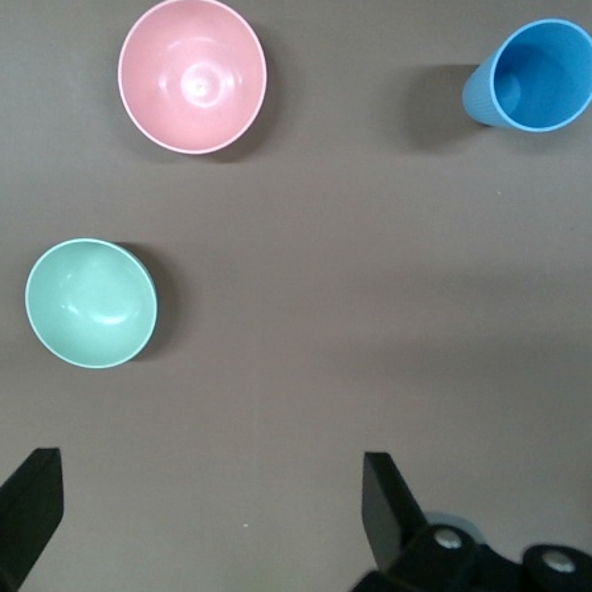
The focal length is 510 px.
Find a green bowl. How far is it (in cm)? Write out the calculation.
Location: (90, 294)
Opposite edges: (25, 303), (156, 303)
Apparent size = 156 - 25 = 131 px
True size ≈ 13.2 cm
Depth = focal length * true size / apparent size = 510 * 13.2 / 131 = 51.4 cm
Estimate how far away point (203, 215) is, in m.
0.54
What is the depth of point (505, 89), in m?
0.49
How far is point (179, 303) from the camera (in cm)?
56.2
